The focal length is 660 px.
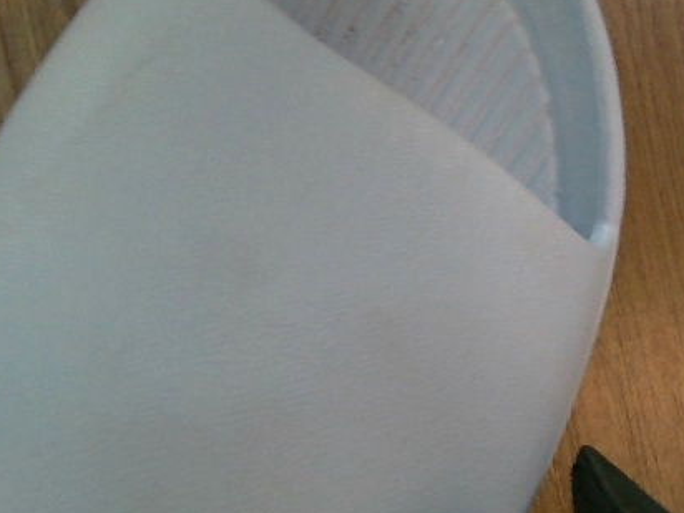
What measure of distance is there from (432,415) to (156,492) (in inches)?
1.36

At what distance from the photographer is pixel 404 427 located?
3.19 inches

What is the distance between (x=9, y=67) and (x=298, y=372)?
75 mm

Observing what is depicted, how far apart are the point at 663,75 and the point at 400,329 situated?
8.8 cm

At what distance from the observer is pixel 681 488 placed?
12.6cm

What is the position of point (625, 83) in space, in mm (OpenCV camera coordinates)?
(56, -34, 130)

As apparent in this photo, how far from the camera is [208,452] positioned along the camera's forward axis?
7.3 centimetres

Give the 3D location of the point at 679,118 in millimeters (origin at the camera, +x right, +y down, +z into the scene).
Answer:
(69, -28, 133)

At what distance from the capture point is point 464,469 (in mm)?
87

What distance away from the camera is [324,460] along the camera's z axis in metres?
0.08

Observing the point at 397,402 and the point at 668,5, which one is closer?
the point at 397,402

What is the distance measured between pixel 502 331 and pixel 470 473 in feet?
0.07

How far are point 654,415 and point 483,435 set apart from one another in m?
0.06

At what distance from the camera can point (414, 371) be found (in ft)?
0.27

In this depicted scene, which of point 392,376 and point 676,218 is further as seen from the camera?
point 676,218

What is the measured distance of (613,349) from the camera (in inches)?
4.91

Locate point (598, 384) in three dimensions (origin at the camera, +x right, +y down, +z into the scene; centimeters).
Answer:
(4.9, 2.5, 12.3)

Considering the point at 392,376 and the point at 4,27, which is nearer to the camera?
the point at 392,376

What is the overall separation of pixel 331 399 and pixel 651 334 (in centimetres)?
8.0

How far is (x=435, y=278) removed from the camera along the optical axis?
3.45 inches

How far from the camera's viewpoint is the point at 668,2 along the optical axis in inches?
5.28
